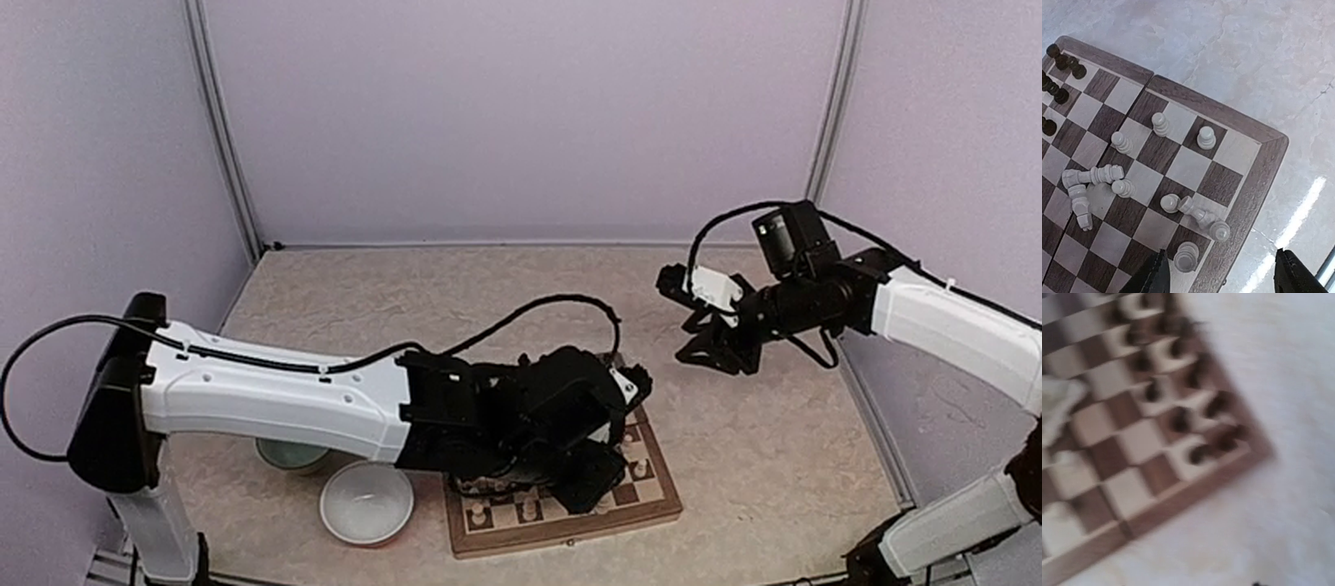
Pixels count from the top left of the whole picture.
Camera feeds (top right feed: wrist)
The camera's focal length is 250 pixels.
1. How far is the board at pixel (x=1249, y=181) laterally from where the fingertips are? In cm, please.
Looks like 2.6 centimeters right.
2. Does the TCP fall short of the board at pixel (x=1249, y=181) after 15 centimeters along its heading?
No
